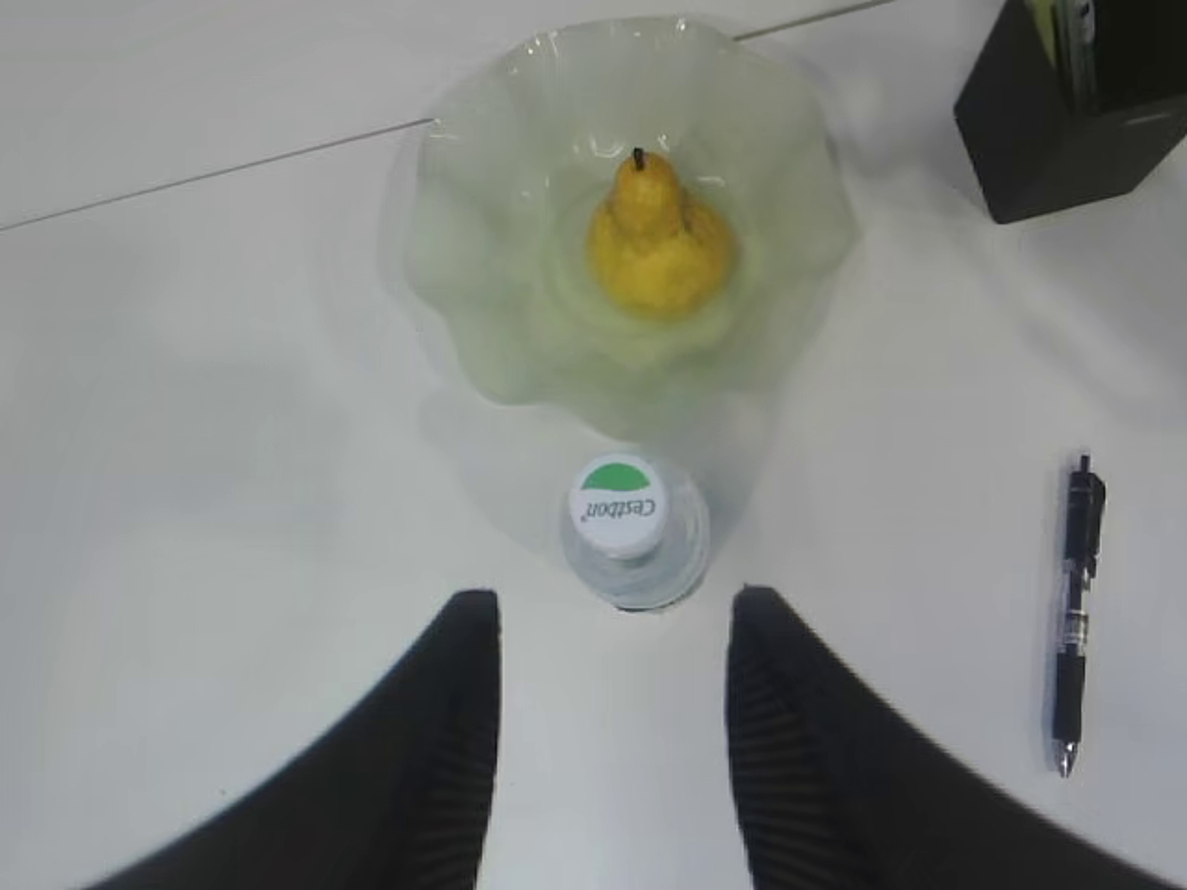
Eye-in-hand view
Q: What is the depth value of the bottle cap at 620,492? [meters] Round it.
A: 0.29 meters.
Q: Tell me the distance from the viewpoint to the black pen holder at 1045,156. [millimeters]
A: 415 millimeters.
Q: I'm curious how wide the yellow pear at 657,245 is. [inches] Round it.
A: 3 inches.
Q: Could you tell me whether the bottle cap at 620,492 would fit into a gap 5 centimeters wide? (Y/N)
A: Y.
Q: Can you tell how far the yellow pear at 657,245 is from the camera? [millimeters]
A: 426 millimeters.
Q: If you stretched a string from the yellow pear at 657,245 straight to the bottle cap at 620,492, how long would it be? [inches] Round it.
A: 7 inches.
